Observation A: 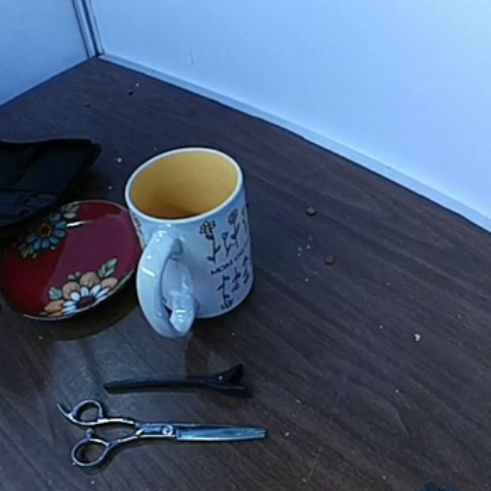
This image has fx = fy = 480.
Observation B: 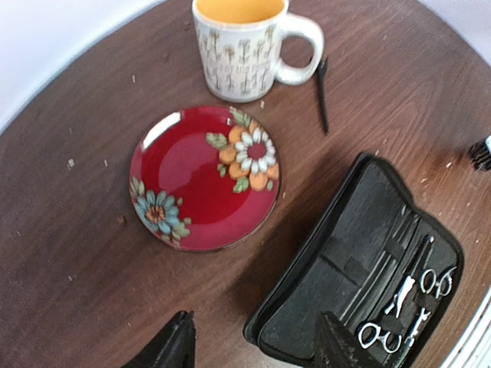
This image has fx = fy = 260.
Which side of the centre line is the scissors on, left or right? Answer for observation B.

Right.

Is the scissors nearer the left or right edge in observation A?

Left.

